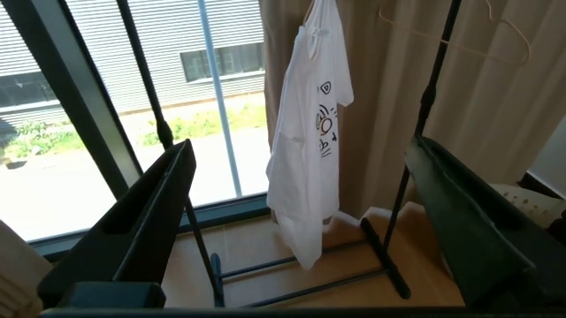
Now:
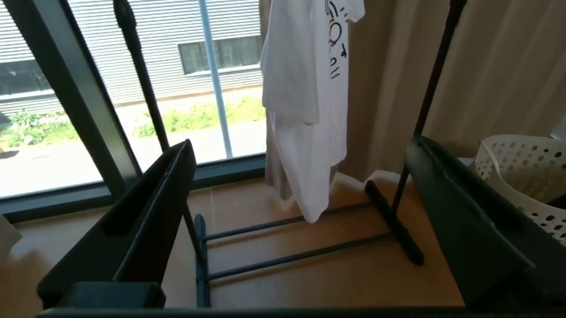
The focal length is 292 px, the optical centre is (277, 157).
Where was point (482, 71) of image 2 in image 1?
[460, 109]
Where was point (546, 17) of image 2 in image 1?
[520, 65]
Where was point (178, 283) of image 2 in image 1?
[188, 285]
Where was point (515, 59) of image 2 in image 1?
[490, 98]
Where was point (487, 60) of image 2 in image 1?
[466, 100]
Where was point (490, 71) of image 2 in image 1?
[467, 109]
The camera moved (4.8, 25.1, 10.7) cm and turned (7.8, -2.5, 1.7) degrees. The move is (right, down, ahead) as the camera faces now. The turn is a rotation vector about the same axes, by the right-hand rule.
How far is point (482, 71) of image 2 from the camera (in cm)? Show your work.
Match in image 1: (460, 109)
Lens distortion: small
With the camera's turn undone = (460, 109) rotated by (-7.8, 2.5, -1.7) degrees = (474, 143)
Parallax in y = 143 − 71 = 72 px
Pixels from centre = 143 − 157 = -14 px
Depth = (focal length × move down − pixels from centre × move ahead) / parallax = (292 × 25.1 − (-14) × 10.7) / 72 = (7329.2 − (-149.8)) / 72 = 7479 / 72 = 103.9 cm
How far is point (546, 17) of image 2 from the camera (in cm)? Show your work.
Match in image 1: (520, 65)
Lens distortion: small
With the camera's turn undone = (520, 65) rotated by (-7.8, 2.5, -1.7) degrees = (531, 97)
Parallax in y = 97 − 17 = 80 px
Pixels from centre = 97 − 157 = -60 px
Depth = (focal length × move down − pixels from centre × move ahead) / parallax = (292 × 25.1 − (-60) × 10.7) / 80 = (7329.2 − (-642)) / 80 = 7971.2 / 80 = 99.6 cm
